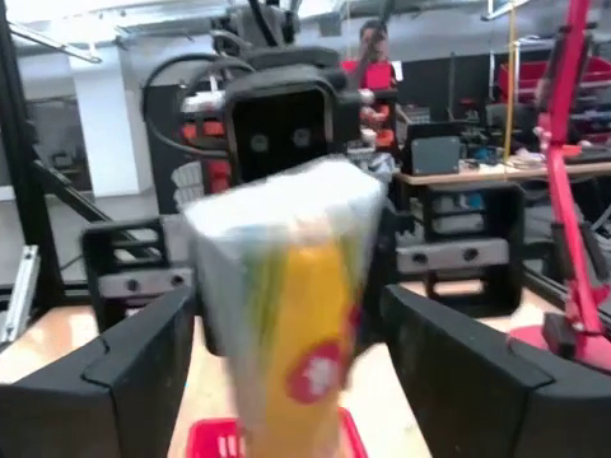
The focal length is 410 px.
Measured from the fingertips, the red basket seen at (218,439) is 21.8 cm away.
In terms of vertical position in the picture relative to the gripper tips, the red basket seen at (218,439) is further down.
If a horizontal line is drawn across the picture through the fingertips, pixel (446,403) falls below it.
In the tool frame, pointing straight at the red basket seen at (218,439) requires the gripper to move down.
